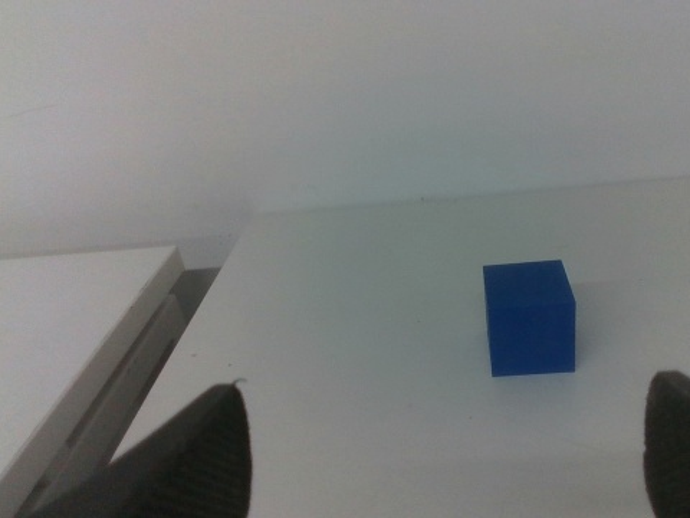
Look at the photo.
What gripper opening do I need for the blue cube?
roughly 2.0 inches
